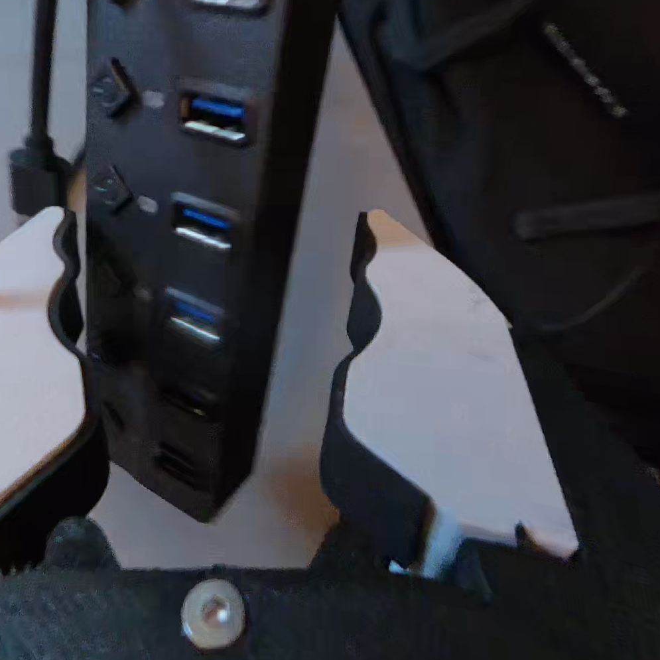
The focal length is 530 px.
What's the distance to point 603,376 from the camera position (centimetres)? approx. 27.8 centimetres
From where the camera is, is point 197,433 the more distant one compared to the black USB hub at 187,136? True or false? true
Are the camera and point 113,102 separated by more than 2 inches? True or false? true
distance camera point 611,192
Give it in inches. approx. 9.7 inches
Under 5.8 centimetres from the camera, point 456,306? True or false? false
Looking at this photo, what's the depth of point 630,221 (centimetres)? approx. 24.2 centimetres
